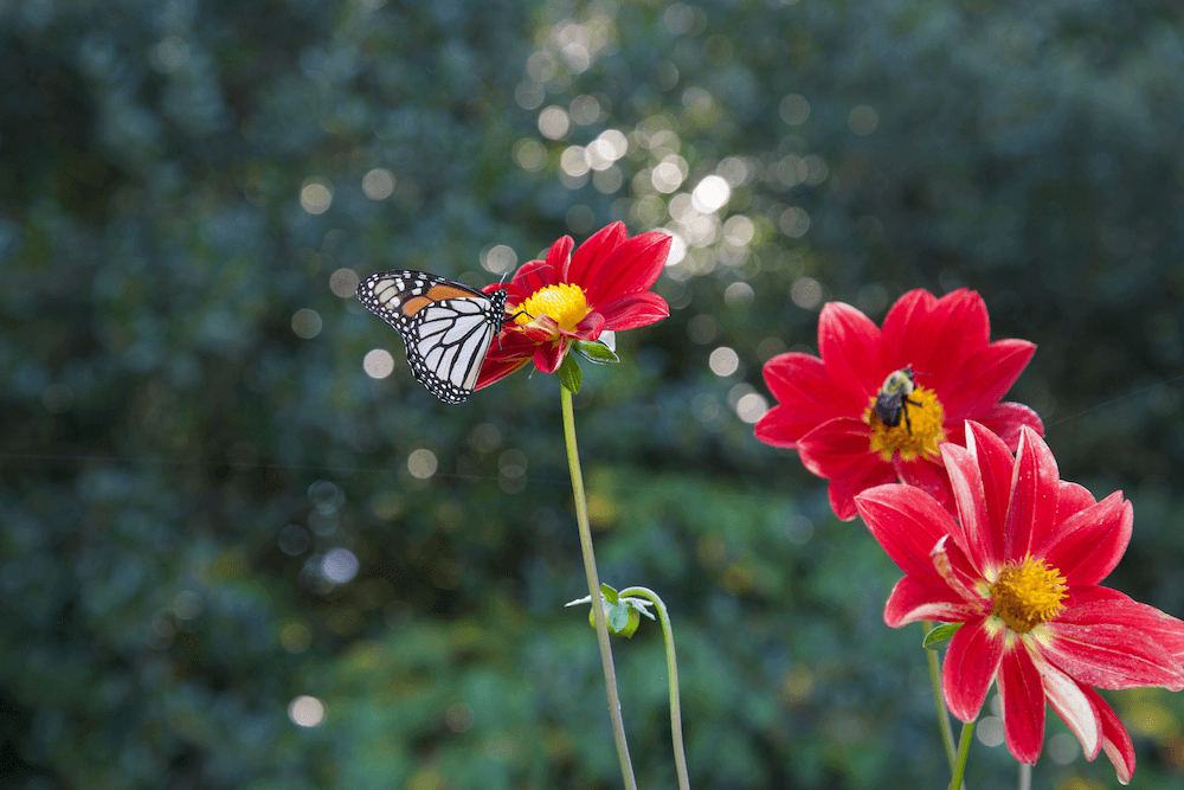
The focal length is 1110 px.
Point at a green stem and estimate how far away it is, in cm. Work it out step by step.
Pixel: (940, 699)
Endpoints: (926, 621), (952, 769)
Apparent span = √((952 - 926)² + (769 - 621)²) = 150 px
True span ≈ 4.5 cm
Depth = focal length × true span / apparent span = 1110 × 4.5 / 150 = 33.3 cm
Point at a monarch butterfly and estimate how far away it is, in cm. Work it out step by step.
Pixel: (437, 326)
Endpoints: (378, 273), (480, 366)
Apparent span = √((480 - 378)² + (366 - 273)²) = 138 px
True span ≈ 5.3 cm
Depth = focal length × true span / apparent span = 1110 × 5.3 / 138 = 42.6 cm
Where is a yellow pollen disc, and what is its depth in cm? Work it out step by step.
Pixel: (1028, 595)
Endpoints: (996, 616), (1060, 572)
Apparent span = √((1060 - 996)² + (616 - 572)²) = 78 px
True span ≈ 2.2 cm
Depth = focal length × true span / apparent span = 1110 × 2.2 / 78 = 31.3 cm
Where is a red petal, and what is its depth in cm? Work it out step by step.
Pixel: (1030, 496)
Endpoints: (1022, 559), (1038, 436)
Apparent span = √((1038 - 1022)² + (559 - 436)²) = 124 px
True span ≈ 3.5 cm
Depth = focal length × true span / apparent span = 1110 × 3.5 / 124 = 31.3 cm
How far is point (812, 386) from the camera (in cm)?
40.1
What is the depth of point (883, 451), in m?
0.385
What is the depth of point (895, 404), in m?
0.372
